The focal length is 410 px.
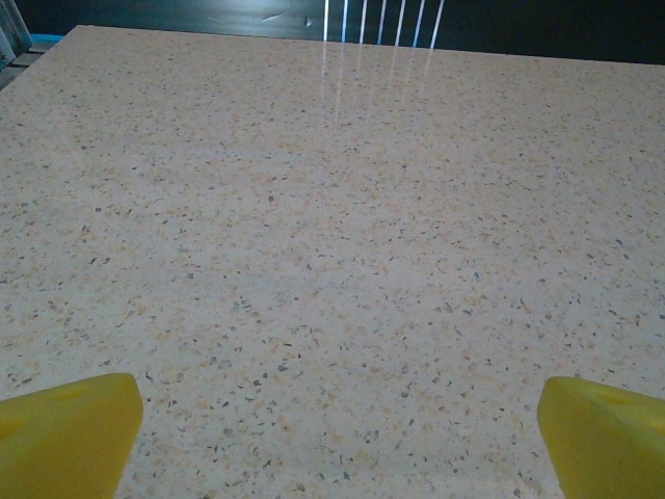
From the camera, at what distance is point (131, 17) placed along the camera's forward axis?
0.404 m

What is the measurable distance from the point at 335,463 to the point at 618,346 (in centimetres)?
14.7

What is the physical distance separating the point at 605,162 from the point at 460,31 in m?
0.206

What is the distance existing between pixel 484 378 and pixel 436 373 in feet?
0.070

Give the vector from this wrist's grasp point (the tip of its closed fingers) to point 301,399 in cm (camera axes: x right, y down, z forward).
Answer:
(-1.4, 2.8, 7.4)

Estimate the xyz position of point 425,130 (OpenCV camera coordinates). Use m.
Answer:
(0.071, -0.091, 0.310)

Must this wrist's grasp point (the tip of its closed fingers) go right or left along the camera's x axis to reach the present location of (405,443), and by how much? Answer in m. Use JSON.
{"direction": "right", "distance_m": 0.028}

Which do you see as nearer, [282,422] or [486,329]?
[282,422]

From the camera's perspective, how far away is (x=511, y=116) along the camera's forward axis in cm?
33.3

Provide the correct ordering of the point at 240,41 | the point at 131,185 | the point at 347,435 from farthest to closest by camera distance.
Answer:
the point at 240,41
the point at 131,185
the point at 347,435

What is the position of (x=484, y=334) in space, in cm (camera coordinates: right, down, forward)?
(7.3, 4.1, 19.3)

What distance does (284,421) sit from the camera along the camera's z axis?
161 mm

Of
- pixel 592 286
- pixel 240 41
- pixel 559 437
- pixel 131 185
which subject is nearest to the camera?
pixel 559 437

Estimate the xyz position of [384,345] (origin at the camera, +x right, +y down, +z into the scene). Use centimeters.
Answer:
(2.4, 4.4, 18.6)

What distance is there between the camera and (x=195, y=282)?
8.01 inches

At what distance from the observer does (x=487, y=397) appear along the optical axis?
0.172m

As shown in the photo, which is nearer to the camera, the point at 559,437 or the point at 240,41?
the point at 559,437

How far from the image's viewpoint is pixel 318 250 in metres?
0.223

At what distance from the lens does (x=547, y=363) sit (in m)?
0.184

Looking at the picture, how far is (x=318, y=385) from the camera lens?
172mm

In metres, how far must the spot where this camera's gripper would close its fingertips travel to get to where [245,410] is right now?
0.085

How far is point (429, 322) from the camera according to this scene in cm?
19.6

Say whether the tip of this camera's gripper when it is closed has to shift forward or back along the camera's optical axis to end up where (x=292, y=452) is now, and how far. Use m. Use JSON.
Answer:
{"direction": "forward", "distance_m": 0.060}

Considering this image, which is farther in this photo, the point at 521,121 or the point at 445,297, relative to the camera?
the point at 521,121

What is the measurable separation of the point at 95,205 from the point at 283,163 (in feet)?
0.382

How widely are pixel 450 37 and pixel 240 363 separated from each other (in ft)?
1.285

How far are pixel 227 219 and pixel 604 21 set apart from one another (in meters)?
0.427
